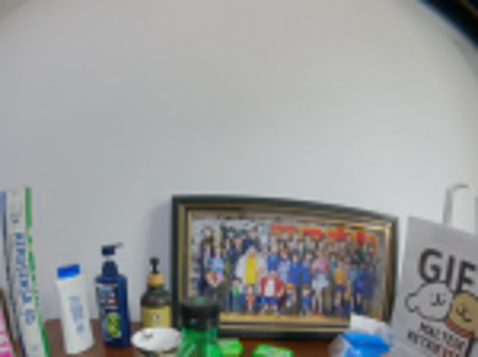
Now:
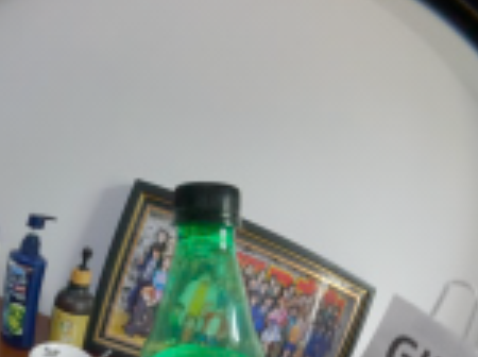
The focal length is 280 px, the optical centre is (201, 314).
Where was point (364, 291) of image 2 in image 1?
[390, 223]
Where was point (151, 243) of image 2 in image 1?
[201, 240]
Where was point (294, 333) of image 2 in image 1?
[339, 275]
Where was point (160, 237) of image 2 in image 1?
[207, 233]
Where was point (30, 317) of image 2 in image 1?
[124, 321]
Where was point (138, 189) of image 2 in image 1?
[177, 203]
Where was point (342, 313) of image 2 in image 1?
[377, 248]
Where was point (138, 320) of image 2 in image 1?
hidden
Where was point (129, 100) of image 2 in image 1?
[139, 136]
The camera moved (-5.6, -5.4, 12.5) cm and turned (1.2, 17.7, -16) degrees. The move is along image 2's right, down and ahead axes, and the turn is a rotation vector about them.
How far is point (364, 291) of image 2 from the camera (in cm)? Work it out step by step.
Match in image 1: (390, 223)
Lens distortion: too large to triangulate
Depth ≈ 61.0 cm
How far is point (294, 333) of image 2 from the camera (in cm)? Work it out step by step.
Match in image 1: (339, 275)
Lens distortion: too large to triangulate
Depth ≈ 61.3 cm
